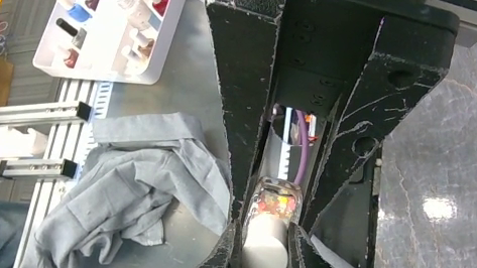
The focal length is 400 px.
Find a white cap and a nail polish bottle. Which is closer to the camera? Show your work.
White cap: at (264, 260), depth ≈ 12.5 cm
Nail polish bottle: at (76, 10), depth ≈ 71.8 cm
Compare the depths: 12.5 < 71.8
Closer to the camera: white cap
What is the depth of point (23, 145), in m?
0.742
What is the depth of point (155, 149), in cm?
55.8
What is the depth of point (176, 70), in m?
0.669
